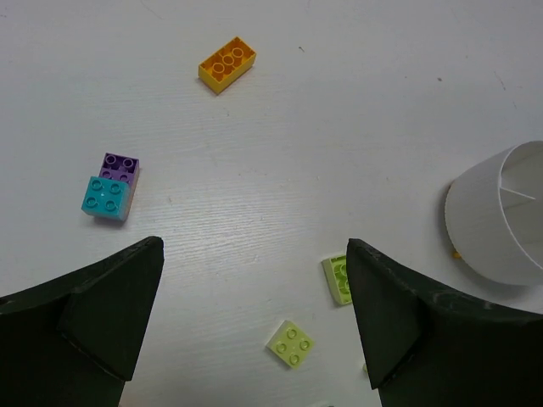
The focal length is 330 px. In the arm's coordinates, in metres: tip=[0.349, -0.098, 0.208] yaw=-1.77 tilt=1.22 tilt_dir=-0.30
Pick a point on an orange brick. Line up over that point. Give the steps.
Orange brick: pixel (226, 64)
Going straight down, the gripper lands at: (213, 284)
Error right in the picture ≈ 0.000 m
Error up in the picture ≈ 0.238 m
Picture right, in the arm's axes = (cos(yaw), sin(yaw)) = (cos(-1.77), sin(-1.77)) = (-0.198, -0.980)
Picture up, in the arm's axes = (-sin(yaw), cos(yaw)) = (0.980, -0.198)
Move = error right × picture right + error up × picture up = 0.000 × (-0.198, -0.980) + 0.238 × (0.980, -0.198) = (0.233, -0.047) m
New position = tip + move = (0.349, -0.098) + (0.233, -0.047) = (0.582, -0.145) m
Length of the move = √(0.233² + (-0.047)²) = 0.238 m
Lined up before moving (within 0.02 m)? 0.238 ≥ 0.02, so no
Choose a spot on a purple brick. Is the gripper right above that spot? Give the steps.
Purple brick: pixel (120, 165)
Going straight down, the gripper lands at: (213, 284)
Error right in the picture ≈ -0.099 m
Error up in the picture ≈ 0.110 m
Picture right, in the arm's axes = (cos(yaw), sin(yaw)) = (cos(-1.77), sin(-1.77)) = (-0.198, -0.980)
Picture up, in the arm's axes = (-sin(yaw), cos(yaw)) = (0.980, -0.198)
Move = error right × picture right + error up × picture up = -0.099 × (-0.198, -0.980) + 0.110 × (0.980, -0.198) = (0.127, 0.075) m
New position = tip + move = (0.349, -0.098) + (0.127, 0.075) = (0.476, -0.023) m
Length of the move = √(0.127² + 0.075²) = 0.147 m
Lined up (within 0.02 m)? 0.147 ≥ 0.02, so no
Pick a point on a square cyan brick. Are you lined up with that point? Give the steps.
Square cyan brick: pixel (107, 197)
Going straight down, the gripper lands at: (213, 284)
Error right in the picture ≈ -0.101 m
Error up in the picture ≈ 0.068 m
Picture right, in the arm's axes = (cos(yaw), sin(yaw)) = (cos(-1.77), sin(-1.77)) = (-0.198, -0.980)
Picture up, in the arm's axes = (-sin(yaw), cos(yaw)) = (0.980, -0.198)
Move = error right × picture right + error up × picture up = -0.101 × (-0.198, -0.980) + 0.068 × (0.980, -0.198) = (0.087, 0.086) m
New position = tip + move = (0.349, -0.098) + (0.087, 0.086) = (0.436, -0.012) m
Length of the move = √(0.087² + 0.086²) = 0.122 m
Lined up (within 0.02 m)? 0.122 ≥ 0.02, so no
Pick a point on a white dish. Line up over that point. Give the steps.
White dish: pixel (496, 212)
Going straight down, the gripper lands at: (213, 284)
Error right in the picture ≈ 0.256 m
Error up in the picture ≈ 0.064 m
Picture right, in the arm's axes = (cos(yaw), sin(yaw)) = (cos(-1.77), sin(-1.77)) = (-0.198, -0.980)
Picture up, in the arm's axes = (-sin(yaw), cos(yaw)) = (0.980, -0.198)
Move = error right × picture right + error up × picture up = 0.256 × (-0.198, -0.980) + 0.064 × (0.980, -0.198) = (0.012, -0.264) m
New position = tip + move = (0.349, -0.098) + (0.012, -0.264) = (0.361, -0.362) m
Length of the move = √(0.012² + (-0.264)²) = 0.264 m
Lined up before moving (within 0.02 m)? 0.264 ≥ 0.02, so no
